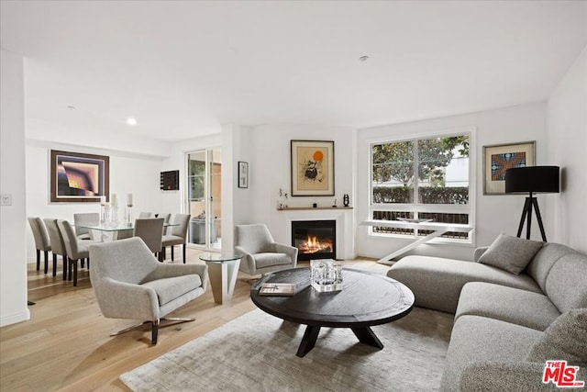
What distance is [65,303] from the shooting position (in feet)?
10.7

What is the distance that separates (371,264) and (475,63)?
3338 mm

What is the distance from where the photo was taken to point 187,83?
3414 mm

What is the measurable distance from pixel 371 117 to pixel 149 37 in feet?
11.7

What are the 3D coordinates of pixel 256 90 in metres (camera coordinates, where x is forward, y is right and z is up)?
(3.66, -0.47, 1.33)

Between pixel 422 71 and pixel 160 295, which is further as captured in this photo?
pixel 422 71

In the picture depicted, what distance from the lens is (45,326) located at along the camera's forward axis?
2.69 meters

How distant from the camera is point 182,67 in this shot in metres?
3.00

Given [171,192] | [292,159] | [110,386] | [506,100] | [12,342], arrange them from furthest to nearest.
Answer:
[171,192] > [292,159] > [506,100] > [12,342] > [110,386]

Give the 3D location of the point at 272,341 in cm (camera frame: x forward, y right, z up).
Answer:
(238, -17, -120)

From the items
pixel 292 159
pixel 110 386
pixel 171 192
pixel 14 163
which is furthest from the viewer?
pixel 171 192

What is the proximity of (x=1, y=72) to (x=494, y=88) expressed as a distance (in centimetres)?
529

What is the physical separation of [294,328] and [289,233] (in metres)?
2.70

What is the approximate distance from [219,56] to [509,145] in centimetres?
422

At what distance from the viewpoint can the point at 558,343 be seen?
1145mm

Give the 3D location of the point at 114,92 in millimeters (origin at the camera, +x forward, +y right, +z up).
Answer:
(3695, -2281, 1318)

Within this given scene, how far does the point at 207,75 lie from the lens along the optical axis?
3.21 m

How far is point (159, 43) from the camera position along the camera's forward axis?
253 cm

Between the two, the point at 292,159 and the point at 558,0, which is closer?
the point at 558,0

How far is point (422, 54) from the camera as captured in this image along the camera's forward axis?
2736 mm

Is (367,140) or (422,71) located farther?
(367,140)

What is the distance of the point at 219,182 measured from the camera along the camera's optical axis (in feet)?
21.2

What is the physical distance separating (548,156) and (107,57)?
5.42m
